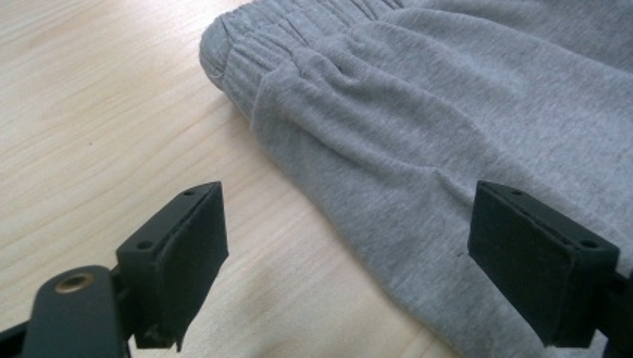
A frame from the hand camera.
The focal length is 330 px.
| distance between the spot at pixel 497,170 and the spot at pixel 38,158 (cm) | 20.5 |
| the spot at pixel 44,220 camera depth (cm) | 14.4 |
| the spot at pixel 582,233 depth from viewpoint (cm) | 6.2 |
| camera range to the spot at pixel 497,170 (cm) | 10.5 |
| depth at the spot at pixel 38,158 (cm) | 15.9 |
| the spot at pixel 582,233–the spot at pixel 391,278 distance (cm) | 7.2 |
